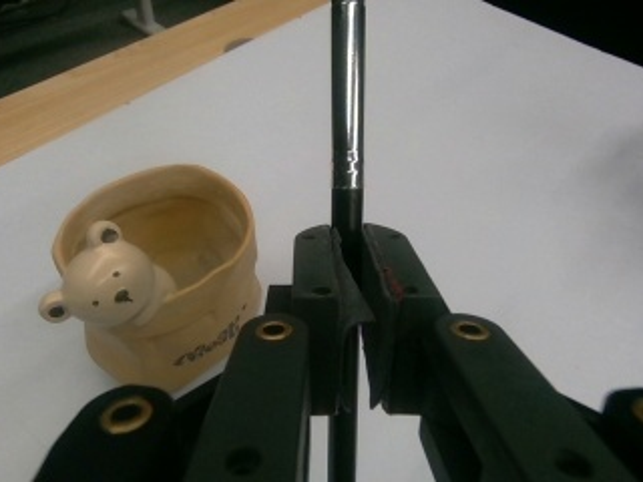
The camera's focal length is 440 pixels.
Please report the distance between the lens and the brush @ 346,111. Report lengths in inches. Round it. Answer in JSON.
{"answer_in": 3}
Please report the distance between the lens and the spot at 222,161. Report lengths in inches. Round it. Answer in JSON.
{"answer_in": 12}
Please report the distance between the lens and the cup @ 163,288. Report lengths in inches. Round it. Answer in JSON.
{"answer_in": 6}
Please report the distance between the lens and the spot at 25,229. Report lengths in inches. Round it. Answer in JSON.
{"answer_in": 10}
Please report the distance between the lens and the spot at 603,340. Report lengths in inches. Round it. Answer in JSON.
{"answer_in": 10}
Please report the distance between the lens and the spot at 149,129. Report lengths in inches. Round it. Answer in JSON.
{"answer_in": 12}
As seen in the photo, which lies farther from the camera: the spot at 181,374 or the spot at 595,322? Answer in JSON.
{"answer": "spot at 595,322"}
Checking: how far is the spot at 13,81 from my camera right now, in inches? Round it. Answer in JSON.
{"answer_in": 54}
